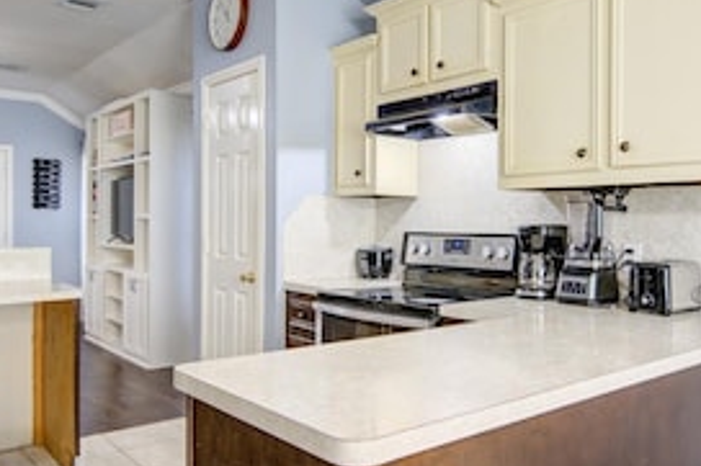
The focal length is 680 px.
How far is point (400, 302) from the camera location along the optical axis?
2.71 meters

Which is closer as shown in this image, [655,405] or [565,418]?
[565,418]

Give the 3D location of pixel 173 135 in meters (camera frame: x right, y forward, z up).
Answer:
(-1.51, 5.73, 0.84)

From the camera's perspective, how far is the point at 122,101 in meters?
6.28

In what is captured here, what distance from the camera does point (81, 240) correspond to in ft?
26.3

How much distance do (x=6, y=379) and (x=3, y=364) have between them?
8cm

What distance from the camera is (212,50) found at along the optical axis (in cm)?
413

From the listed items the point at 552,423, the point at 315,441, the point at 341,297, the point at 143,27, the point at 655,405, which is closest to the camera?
the point at 315,441

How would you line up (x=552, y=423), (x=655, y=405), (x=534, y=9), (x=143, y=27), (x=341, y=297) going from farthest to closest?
(x=143, y=27) > (x=341, y=297) > (x=534, y=9) > (x=655, y=405) > (x=552, y=423)

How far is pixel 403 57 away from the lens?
3208 mm

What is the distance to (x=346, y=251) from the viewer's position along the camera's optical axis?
383cm

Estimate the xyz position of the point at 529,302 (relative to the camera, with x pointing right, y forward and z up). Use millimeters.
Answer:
(688, 2627, -266)

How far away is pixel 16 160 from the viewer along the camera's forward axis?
7.61 m

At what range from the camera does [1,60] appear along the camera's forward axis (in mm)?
6267

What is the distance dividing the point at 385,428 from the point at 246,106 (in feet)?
9.98

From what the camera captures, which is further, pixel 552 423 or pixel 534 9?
pixel 534 9

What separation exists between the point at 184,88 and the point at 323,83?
2401 mm

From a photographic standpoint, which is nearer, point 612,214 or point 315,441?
point 315,441

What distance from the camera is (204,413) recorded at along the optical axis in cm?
141

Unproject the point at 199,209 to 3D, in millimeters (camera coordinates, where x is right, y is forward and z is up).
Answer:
(-952, 4221, 149)

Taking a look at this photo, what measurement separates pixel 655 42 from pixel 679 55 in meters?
0.09

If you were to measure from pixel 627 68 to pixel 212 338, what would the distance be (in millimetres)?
2791

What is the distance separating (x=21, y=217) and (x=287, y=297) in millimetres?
5381
